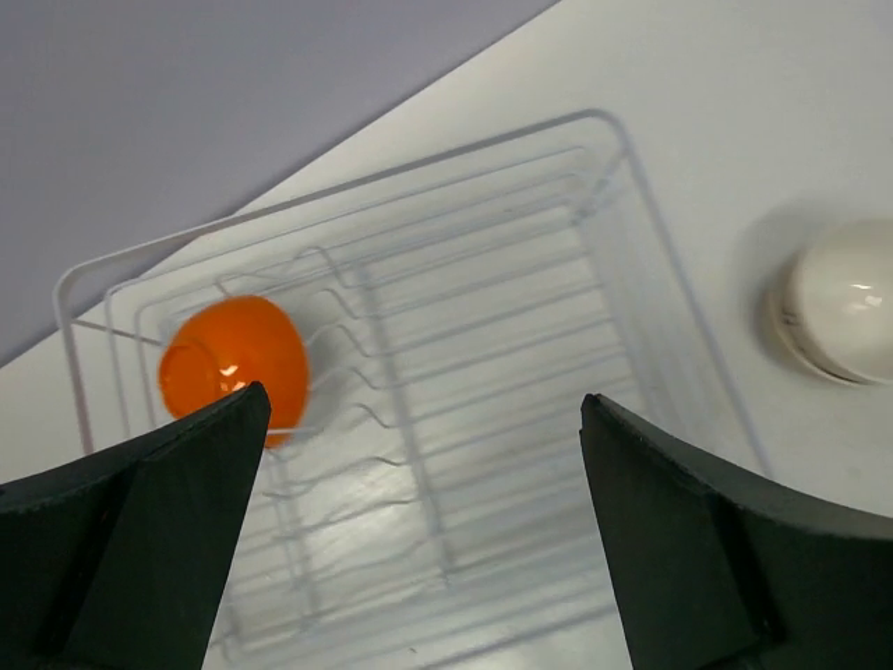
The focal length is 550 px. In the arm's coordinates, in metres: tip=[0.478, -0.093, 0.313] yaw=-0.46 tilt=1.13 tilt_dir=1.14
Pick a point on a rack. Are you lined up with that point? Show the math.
Rack: at (420, 420)
Going straight down, the gripper lands at: (460, 451)
Offset right in the picture ~ -0.032 m
Offset up in the picture ~ 0.024 m
Picture right, in the arm's axes = (cos(yaw), sin(yaw)) = (cos(-0.46), sin(-0.46)) = (0.896, -0.444)
Picture up, in the arm's axes = (-sin(yaw), cos(yaw)) = (0.444, 0.896)
Move = offset right * picture right + offset up * picture up = -0.032 * (0.896, -0.444) + 0.024 * (0.444, 0.896) = (-0.018, 0.036) m
Goal = tip + move = (0.478, -0.093) + (-0.018, 0.036) = (0.460, -0.057) m
Length of the move = sqrt((-0.018)**2 + 0.036**2) = 0.040 m
Lined up (within 0.02 m)? 0.040 >= 0.02, so no
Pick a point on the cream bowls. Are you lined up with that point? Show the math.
Cream bowls: at (844, 299)
Going straight down, the gripper lands at: (460, 451)
Offset right in the picture ~ 0.307 m
Offset up in the picture ~ 0.121 m
Picture right, in the arm's axes = (cos(yaw), sin(yaw)) = (cos(-0.46), sin(-0.46)) = (0.896, -0.444)
Picture up, in the arm's axes = (-sin(yaw), cos(yaw)) = (0.444, 0.896)
Move = offset right * picture right + offset up * picture up = 0.307 * (0.896, -0.444) + 0.121 * (0.444, 0.896) = (0.329, -0.028) m
Goal = tip + move = (0.478, -0.093) + (0.329, -0.028) = (0.807, -0.121) m
Length of the move = sqrt(0.329**2 + (-0.028)**2) = 0.330 m
Lined up (within 0.02 m)? 0.330 >= 0.02, so no
